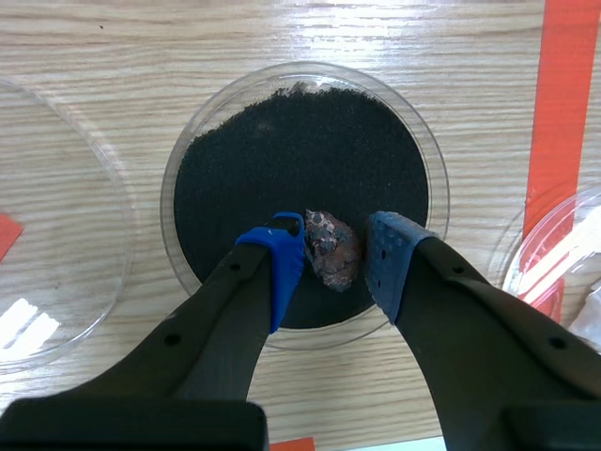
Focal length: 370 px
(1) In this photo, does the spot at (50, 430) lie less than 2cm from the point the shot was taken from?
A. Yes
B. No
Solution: B
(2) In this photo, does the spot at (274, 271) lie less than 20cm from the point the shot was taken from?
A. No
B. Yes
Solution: B
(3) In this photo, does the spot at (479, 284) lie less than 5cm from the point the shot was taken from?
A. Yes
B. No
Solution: B
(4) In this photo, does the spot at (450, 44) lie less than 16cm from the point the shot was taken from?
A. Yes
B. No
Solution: A
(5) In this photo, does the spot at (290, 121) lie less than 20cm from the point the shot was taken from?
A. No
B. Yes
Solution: B
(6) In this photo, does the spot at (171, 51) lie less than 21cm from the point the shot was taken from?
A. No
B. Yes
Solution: B
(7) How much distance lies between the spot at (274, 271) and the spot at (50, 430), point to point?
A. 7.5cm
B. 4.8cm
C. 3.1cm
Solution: A
